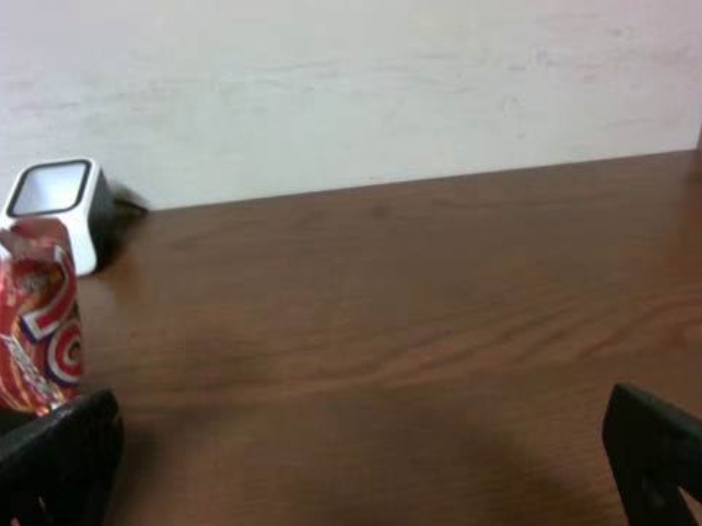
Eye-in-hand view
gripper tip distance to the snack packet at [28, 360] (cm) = 18
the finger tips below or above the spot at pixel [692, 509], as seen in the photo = above
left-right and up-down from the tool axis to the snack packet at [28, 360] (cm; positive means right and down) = [-14, 5]
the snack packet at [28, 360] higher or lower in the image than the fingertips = higher
